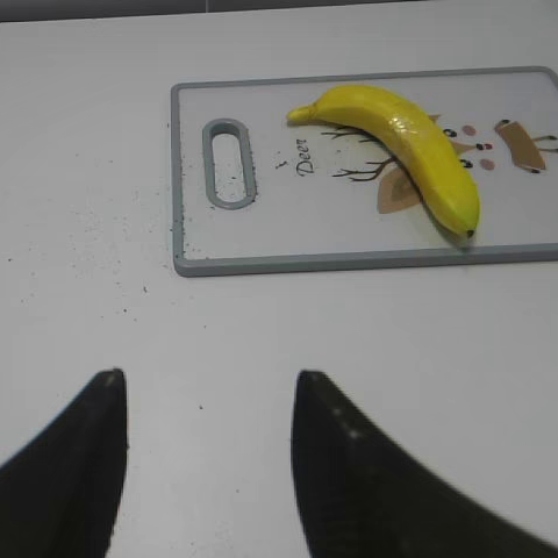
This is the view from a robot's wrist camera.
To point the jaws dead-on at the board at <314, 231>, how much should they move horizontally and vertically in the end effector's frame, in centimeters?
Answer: 8.2 centimetres to the right / 5.6 centimetres down
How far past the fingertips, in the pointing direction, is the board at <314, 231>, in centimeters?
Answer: 30.7 centimetres
